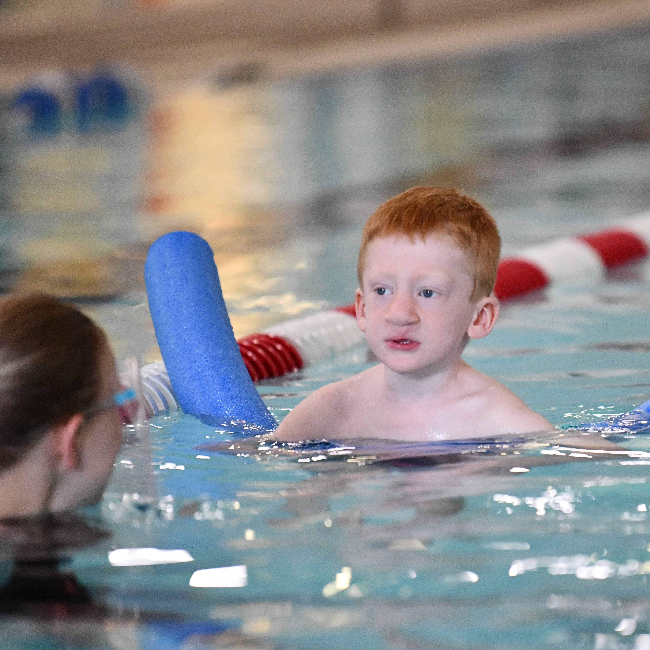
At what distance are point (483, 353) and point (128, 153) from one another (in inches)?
510

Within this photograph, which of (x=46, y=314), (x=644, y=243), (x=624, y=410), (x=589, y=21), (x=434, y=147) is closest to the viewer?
(x=46, y=314)

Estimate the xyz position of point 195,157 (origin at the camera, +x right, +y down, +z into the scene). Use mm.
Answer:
(-1129, -1462, 19953)

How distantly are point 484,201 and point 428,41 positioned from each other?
81.7 feet

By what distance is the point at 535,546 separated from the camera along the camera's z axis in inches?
160

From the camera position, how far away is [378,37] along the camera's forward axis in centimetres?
4134

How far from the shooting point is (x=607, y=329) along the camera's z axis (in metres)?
8.37

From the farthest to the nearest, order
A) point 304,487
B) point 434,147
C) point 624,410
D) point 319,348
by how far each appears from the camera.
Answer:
point 434,147
point 319,348
point 624,410
point 304,487

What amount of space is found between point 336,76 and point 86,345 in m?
30.5

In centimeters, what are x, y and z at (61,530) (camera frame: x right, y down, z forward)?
(-46, 36, 402)

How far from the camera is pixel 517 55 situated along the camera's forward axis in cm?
3747

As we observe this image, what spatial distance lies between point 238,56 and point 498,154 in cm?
2024

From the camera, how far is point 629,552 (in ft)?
13.1

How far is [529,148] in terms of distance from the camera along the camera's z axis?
19234 millimetres

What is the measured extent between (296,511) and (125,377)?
73.7 inches

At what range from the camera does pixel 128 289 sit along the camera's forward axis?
1011 centimetres

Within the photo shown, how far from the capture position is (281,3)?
4356cm

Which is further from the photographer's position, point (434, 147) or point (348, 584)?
point (434, 147)

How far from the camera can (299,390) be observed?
23.3 feet

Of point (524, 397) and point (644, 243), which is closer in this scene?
point (524, 397)

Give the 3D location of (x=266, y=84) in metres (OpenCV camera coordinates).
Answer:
(-0.85, -3.50, 33.22)

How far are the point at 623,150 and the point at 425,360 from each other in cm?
1392
